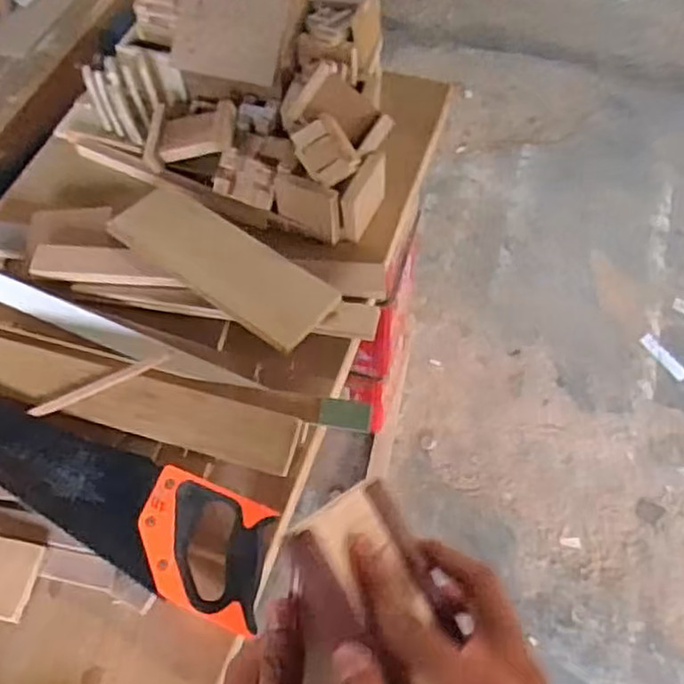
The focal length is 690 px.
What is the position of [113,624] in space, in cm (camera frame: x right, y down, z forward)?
(-21.4, 26.5, 64.7)

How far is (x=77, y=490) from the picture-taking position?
0.678m

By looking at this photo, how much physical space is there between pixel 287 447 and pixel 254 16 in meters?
0.549

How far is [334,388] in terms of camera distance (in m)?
0.790

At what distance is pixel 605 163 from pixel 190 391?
1.506 meters

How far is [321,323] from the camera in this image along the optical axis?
0.782 m

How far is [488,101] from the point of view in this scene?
2.183 meters

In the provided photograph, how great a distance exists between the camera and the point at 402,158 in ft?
3.133

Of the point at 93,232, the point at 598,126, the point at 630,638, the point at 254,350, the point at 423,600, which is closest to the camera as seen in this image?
the point at 423,600

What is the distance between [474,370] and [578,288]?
36.1cm

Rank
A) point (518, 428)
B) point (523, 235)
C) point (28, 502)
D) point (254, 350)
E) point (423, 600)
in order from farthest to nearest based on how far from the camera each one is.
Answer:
point (523, 235)
point (518, 428)
point (254, 350)
point (28, 502)
point (423, 600)

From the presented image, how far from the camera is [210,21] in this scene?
876 mm

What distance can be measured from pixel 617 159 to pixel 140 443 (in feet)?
5.160

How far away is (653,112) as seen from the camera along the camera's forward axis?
2.037 meters

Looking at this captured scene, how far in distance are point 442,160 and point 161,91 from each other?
114.7 cm

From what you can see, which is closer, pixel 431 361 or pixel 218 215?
pixel 218 215

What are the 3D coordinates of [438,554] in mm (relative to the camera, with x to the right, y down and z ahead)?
(49, 108, 350)

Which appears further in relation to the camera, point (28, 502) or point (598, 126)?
point (598, 126)

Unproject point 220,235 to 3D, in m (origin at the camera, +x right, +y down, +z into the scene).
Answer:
(-0.145, -0.127, 0.825)

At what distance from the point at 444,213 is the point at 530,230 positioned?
0.755ft

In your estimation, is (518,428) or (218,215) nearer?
(218,215)

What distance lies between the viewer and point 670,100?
2.036 meters

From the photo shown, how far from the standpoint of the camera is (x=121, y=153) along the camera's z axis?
3.211ft
